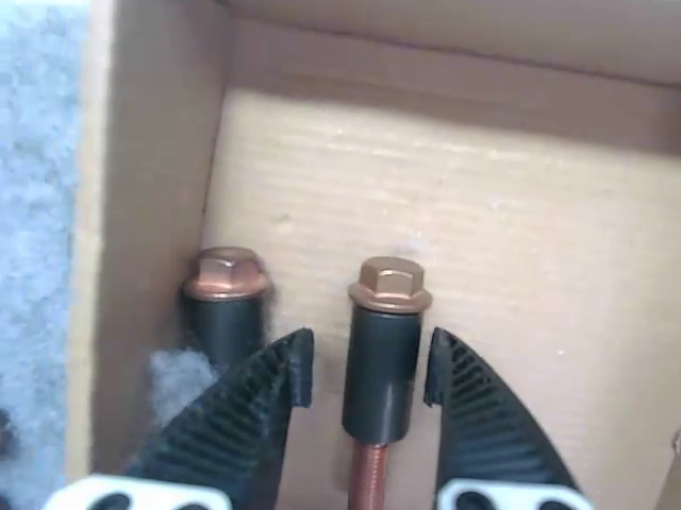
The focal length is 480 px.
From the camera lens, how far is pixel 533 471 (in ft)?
0.263

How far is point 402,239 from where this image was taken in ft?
0.411

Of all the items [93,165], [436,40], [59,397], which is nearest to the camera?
[93,165]

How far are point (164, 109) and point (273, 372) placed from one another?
5.8cm

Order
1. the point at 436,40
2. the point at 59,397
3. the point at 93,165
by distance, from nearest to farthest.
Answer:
1. the point at 93,165
2. the point at 436,40
3. the point at 59,397

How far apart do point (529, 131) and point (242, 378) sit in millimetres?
90

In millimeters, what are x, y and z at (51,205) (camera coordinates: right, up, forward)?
(-79, 13, 126)

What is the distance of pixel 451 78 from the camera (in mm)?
118

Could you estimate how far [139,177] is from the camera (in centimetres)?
8.4

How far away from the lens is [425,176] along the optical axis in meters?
0.122

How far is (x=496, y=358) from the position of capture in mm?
132

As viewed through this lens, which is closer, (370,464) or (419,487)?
(370,464)

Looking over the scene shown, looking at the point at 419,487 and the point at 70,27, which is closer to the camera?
the point at 70,27

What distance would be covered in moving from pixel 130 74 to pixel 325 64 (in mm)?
53

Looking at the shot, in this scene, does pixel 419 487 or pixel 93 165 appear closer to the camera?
pixel 93 165

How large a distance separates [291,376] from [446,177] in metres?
0.062

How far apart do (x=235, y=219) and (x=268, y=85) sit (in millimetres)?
34

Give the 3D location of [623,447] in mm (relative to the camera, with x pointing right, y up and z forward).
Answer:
(77, -55, 137)

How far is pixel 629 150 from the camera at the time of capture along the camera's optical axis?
4.75 inches

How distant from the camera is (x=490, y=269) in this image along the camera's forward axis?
127 millimetres

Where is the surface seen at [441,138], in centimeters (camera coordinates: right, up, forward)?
(2.2, 2.9, 12.0)

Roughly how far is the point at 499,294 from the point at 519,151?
3.7 cm

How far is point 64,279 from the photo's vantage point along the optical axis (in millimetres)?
129
